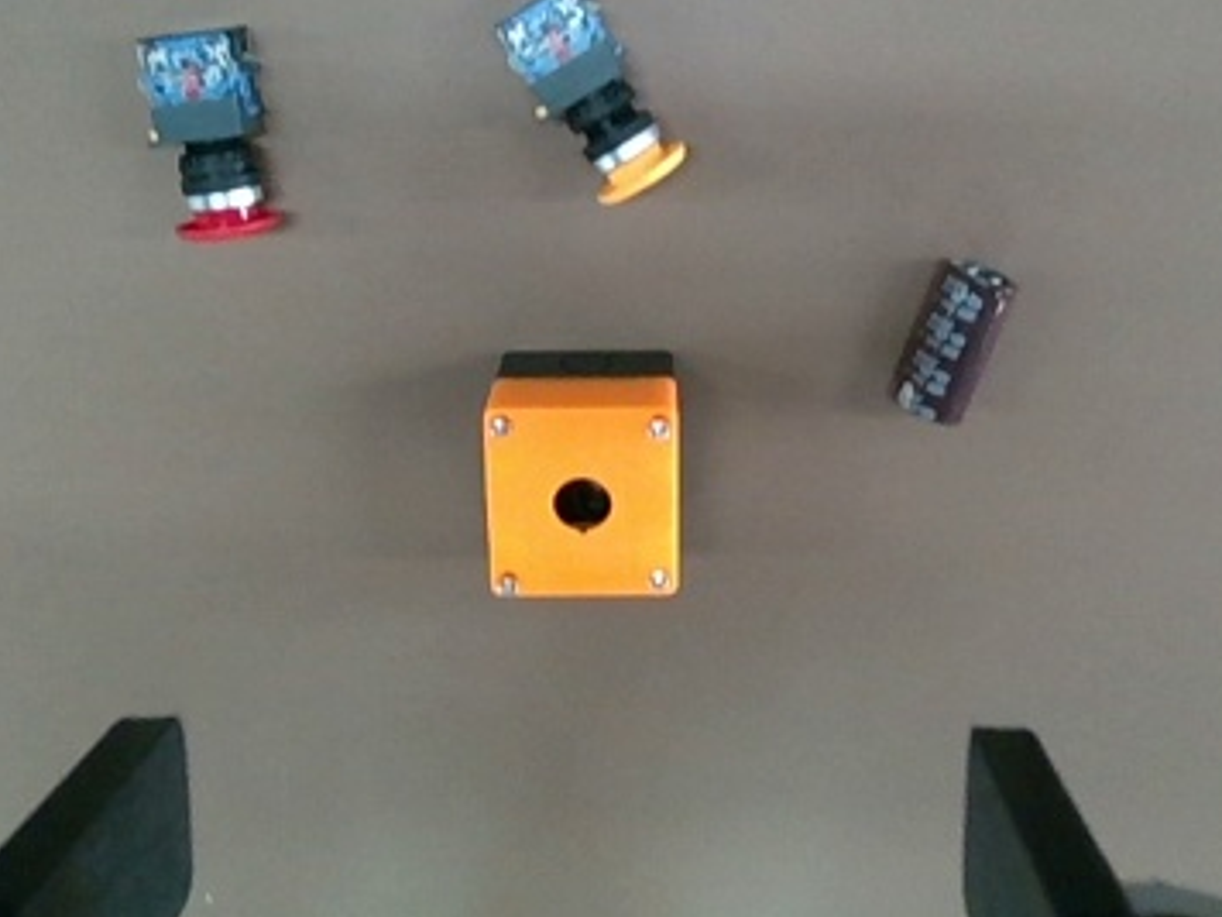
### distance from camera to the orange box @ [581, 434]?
49.3 centimeters

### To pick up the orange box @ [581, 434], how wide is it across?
7.2 centimeters

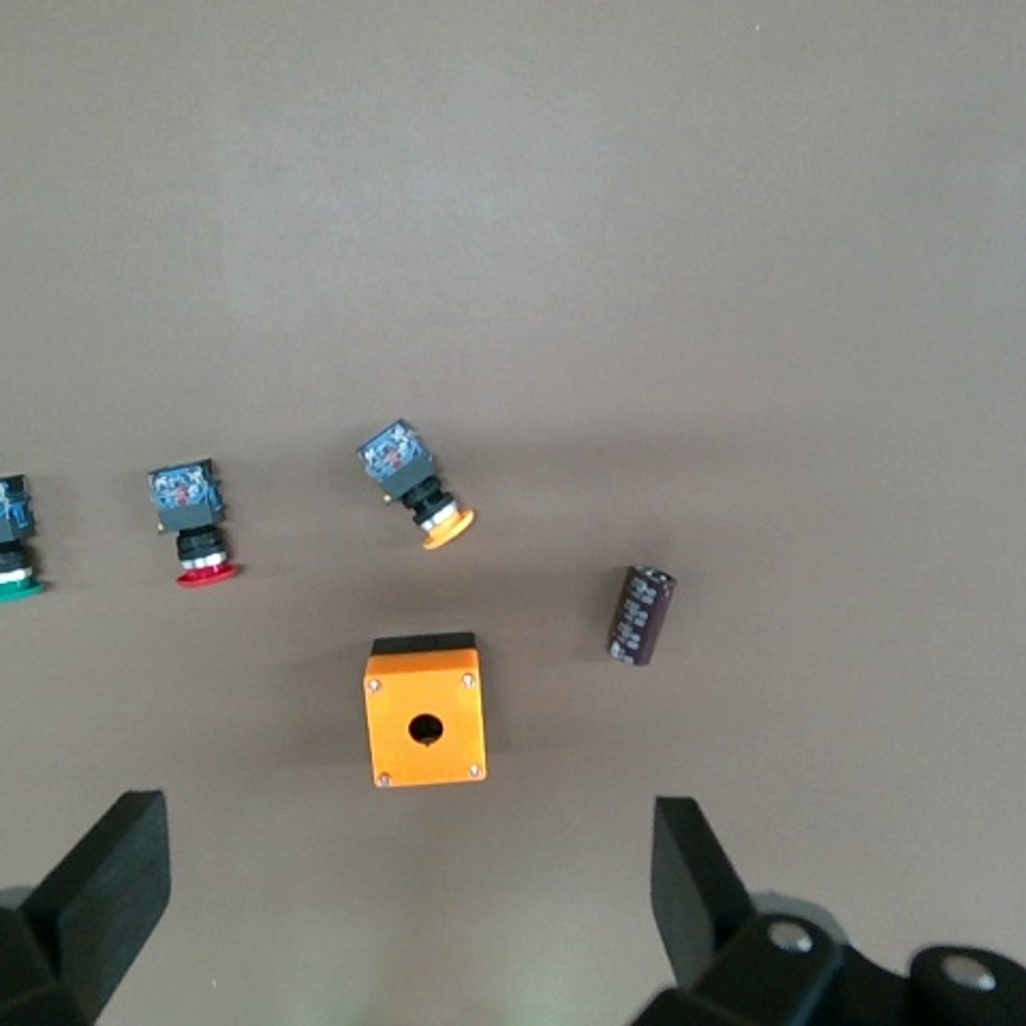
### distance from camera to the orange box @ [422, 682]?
51.5 centimeters

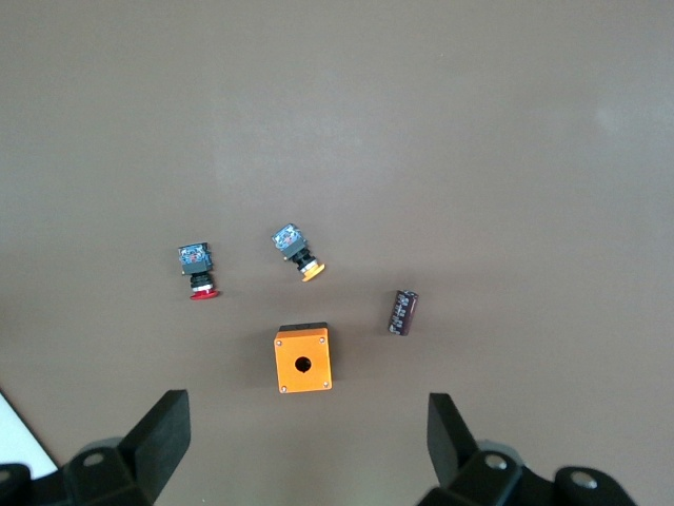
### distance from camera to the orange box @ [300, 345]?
55.1 centimeters

